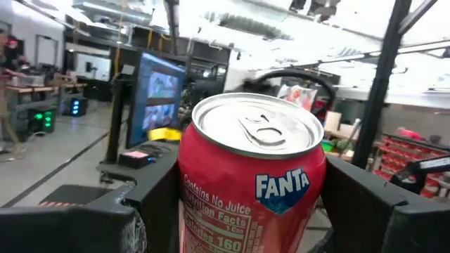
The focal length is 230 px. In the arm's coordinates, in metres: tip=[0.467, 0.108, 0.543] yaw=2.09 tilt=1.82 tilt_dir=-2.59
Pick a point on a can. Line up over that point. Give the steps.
Can: pixel (252, 154)
Spot straight below the gripper: (247, 168)
Gap right in the image ≈ -0.004 m
Gap up in the image ≈ -0.033 m (as if seen from straight overhead; perspective puts the point's pixel above the landing spot)
Image right, in the arm's axes = (cos(yaw), sin(yaw)) = (cos(2.09), sin(2.09)) = (-0.496, 0.868)
Image up, in the arm's axes = (-sin(yaw), cos(yaw)) = (-0.868, -0.496)
Move = gap right × image right + gap up × image up = -0.004 × (-0.496, 0.868) + (-0.033) × (-0.868, -0.496) = (0.031, 0.013) m
Goal = tip + move = (0.467, 0.108) + (0.031, 0.013) = (0.498, 0.121) m
Length of the move = √(0.031² + 0.013²) = 0.034 m
Already lined up (within 0.02 m)? 0.034 ≥ 0.02, so no
